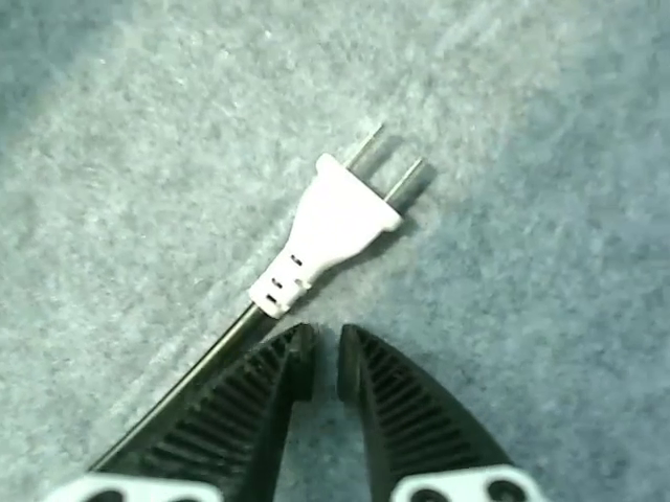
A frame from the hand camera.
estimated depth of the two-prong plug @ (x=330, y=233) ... 5 inches
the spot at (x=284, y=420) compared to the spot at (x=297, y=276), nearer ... The spot at (x=284, y=420)
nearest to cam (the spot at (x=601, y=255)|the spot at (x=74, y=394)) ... The spot at (x=74, y=394)
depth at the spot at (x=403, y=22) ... 5 inches
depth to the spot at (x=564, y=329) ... 6 inches
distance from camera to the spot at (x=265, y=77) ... 5 inches
